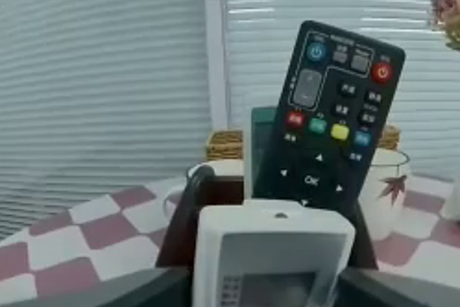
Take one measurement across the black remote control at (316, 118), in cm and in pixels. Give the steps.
Physical size ≈ 4.7 cm
Edge pixels: (278, 107), (379, 137)
Size in pixels = sqrt((379 - 278)^2 + (137 - 107)^2) = 105 px
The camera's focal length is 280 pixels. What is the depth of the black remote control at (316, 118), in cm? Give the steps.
Distance = focal length * physical size / size in pixels = 280 * 4.7 / 105 = 12.5 cm
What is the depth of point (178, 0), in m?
0.53
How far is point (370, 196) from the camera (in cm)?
27.4
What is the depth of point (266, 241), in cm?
8.2
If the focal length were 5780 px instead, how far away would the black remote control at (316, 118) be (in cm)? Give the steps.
Distance = focal length * physical size / size in pixels = 5780 * 4.7 / 105 = 258.7 cm
